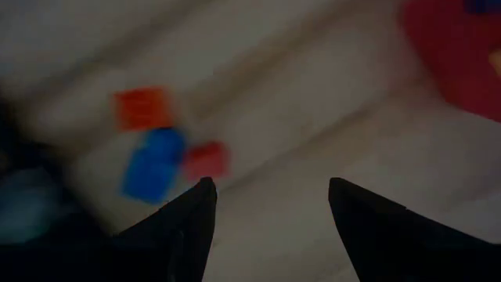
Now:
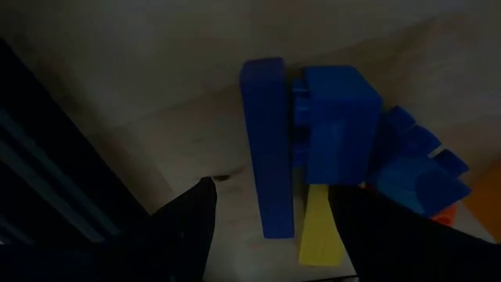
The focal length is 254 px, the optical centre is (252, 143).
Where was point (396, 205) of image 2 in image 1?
on the gripper
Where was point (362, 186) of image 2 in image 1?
on the gripper
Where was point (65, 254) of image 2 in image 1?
on the gripper
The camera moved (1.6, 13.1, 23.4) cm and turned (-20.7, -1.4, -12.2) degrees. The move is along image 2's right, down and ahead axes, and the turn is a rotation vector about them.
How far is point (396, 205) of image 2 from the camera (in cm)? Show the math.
In image 1: it moves with the camera, so can't triangulate
Depth by eye ≈ 7.7 cm
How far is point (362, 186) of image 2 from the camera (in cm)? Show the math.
In image 1: it moves with the camera, so can't triangulate
Depth by eye ≈ 9.1 cm
